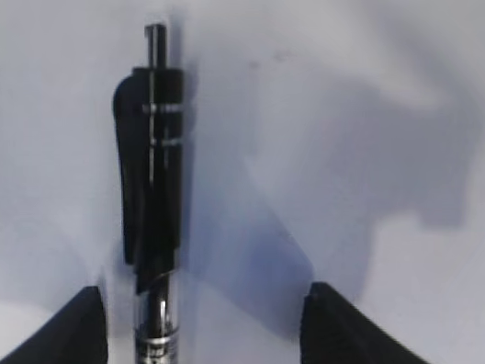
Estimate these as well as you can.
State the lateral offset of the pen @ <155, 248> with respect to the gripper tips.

About 11 millimeters left.

